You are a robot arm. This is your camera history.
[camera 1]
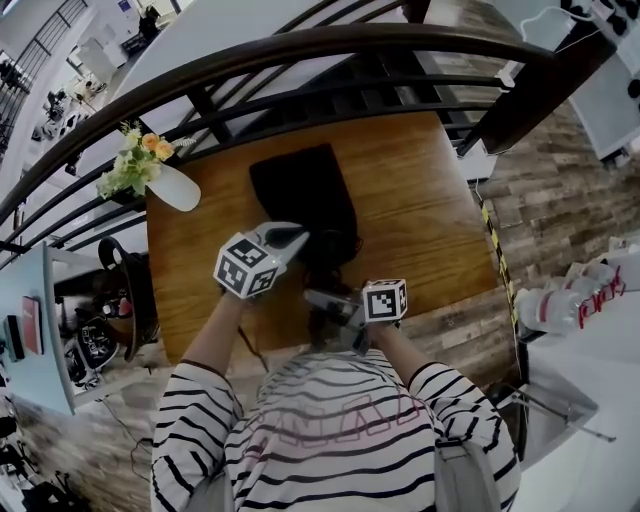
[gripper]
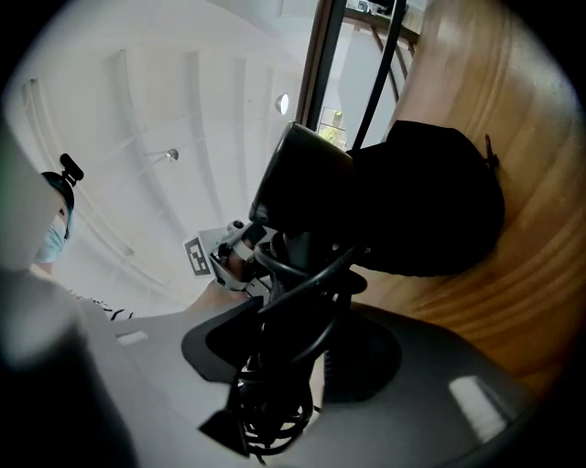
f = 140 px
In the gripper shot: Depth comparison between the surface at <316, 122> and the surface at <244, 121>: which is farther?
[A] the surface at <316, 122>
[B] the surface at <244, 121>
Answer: B
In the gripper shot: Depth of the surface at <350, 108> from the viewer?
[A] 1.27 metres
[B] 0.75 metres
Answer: A
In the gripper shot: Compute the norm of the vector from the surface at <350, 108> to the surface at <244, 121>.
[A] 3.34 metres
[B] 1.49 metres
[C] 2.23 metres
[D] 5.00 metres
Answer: A
